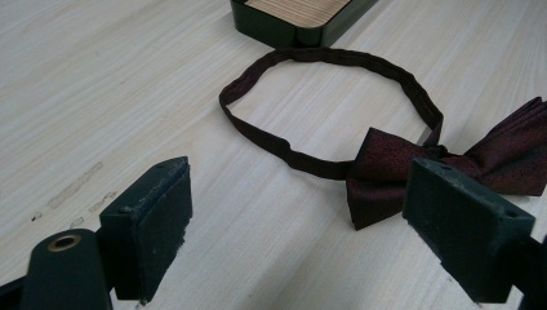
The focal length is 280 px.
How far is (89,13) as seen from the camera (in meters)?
0.289

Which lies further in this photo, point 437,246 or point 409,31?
point 409,31

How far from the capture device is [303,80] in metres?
0.227

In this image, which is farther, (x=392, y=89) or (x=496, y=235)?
(x=392, y=89)

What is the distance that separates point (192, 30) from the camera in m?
0.268

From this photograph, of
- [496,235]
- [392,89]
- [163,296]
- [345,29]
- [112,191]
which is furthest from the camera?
[345,29]

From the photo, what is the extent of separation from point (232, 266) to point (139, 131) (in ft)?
0.396

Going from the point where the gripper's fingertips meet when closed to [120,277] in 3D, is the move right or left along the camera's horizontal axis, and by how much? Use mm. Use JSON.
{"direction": "left", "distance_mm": 47}

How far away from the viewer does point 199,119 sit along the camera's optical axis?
208 mm

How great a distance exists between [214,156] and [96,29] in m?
0.203

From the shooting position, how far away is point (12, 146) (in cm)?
20.0

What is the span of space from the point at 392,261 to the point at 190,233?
0.114m

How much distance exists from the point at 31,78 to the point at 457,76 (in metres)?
0.357

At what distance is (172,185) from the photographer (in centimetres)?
8.1

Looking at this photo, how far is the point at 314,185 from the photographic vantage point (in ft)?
0.580

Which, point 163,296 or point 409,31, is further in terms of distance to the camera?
point 409,31

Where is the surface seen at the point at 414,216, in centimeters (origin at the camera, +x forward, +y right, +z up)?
(9.1, 4.6, -2.0)

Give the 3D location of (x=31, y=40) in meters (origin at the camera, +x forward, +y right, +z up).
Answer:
(0.267, -0.233, 0.110)

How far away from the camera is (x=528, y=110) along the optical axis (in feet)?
0.479

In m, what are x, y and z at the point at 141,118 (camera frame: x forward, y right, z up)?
(0.211, -0.100, 0.028)

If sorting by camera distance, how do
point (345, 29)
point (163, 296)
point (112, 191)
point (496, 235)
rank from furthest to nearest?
point (345, 29)
point (112, 191)
point (163, 296)
point (496, 235)

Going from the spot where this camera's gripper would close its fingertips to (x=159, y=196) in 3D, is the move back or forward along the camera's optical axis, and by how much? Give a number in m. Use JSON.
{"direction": "back", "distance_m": 0.039}

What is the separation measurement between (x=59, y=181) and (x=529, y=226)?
9.19 inches

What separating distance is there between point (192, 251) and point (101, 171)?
0.288 ft

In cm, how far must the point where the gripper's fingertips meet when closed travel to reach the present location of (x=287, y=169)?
7.0

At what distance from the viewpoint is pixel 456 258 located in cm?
7.5

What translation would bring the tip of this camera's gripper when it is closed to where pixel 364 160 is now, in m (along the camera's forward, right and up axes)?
(0.024, 0.035, 0.005)
